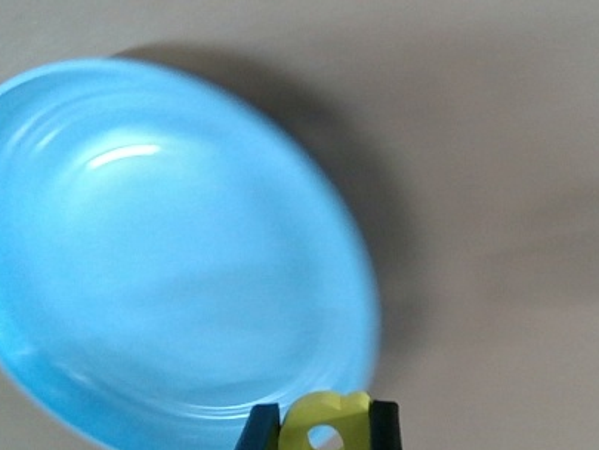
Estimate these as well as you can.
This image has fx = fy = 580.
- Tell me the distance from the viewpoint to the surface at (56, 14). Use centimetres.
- ~23.4 cm
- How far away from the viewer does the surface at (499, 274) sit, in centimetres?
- ~22.1 cm
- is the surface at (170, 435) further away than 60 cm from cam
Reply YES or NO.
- NO
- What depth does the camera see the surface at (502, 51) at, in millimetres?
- ~188 mm
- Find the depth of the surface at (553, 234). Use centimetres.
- ~20.8 cm
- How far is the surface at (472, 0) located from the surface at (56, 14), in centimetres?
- ~16.0 cm
